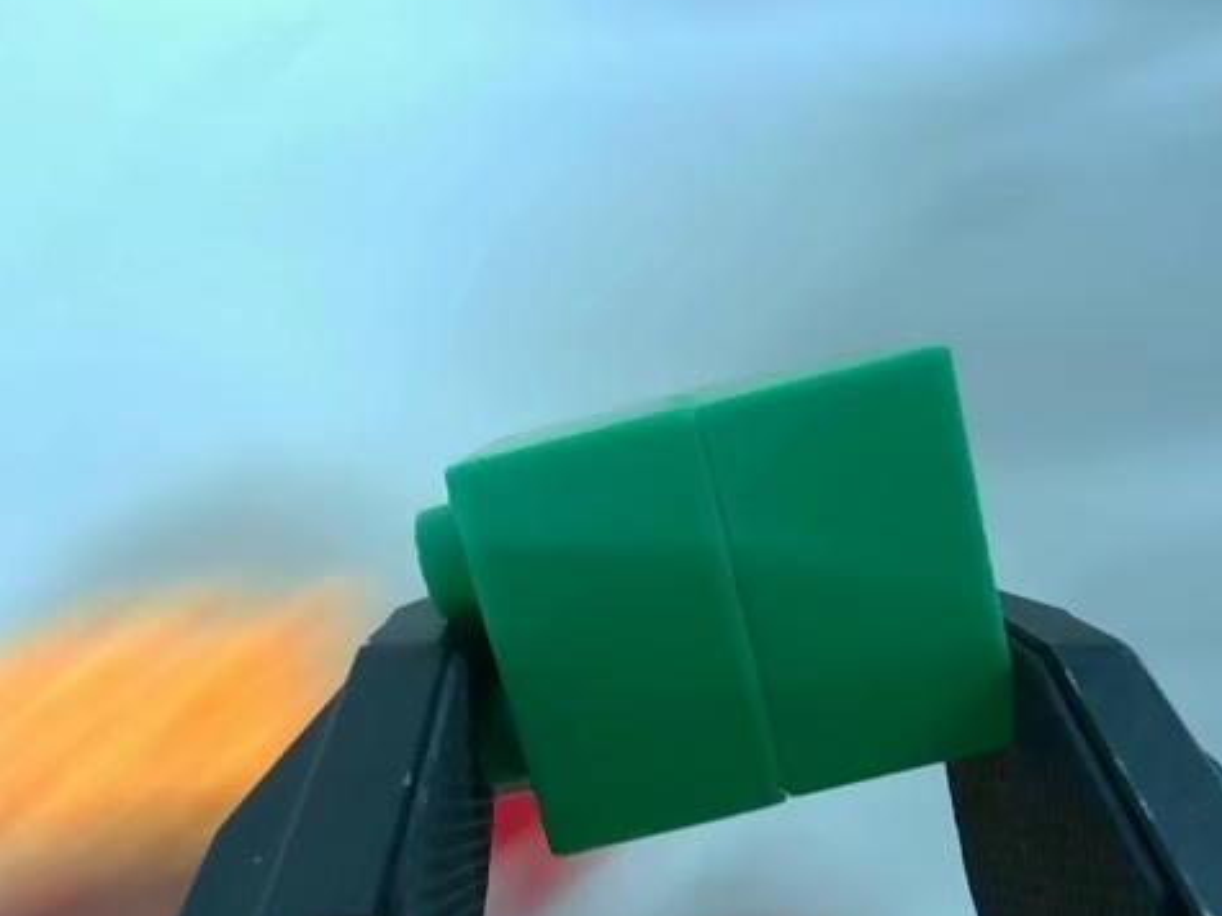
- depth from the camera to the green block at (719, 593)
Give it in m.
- 0.079 metres
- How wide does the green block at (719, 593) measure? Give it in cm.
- 3.9 centimetres
